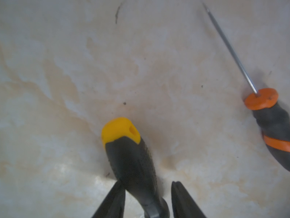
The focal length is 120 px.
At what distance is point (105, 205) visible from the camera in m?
0.063

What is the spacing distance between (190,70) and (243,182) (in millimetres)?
116

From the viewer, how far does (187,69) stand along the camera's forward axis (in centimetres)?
9.1

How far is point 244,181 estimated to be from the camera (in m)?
0.118

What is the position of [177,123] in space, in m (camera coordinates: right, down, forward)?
(0.026, 0.011, 0.097)

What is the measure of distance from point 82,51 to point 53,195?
0.332ft

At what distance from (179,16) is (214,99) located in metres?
0.061

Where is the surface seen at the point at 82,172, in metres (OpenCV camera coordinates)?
(-0.048, 0.046, 0.091)

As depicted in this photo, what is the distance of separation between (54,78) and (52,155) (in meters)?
0.050

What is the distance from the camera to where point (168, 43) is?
0.281ft

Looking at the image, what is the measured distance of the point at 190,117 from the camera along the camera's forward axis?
97mm

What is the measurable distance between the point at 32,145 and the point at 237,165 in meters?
0.169

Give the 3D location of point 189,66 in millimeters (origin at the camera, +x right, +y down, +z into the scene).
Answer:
(32, -29, 90)

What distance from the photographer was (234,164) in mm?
112

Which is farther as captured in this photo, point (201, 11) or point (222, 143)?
point (222, 143)

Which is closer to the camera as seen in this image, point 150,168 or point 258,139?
point 150,168

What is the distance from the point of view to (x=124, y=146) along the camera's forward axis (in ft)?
0.228

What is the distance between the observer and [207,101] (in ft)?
0.319

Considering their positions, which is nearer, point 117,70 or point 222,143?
point 117,70

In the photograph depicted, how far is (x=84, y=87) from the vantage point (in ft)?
0.269

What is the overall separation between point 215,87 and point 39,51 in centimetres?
12.2
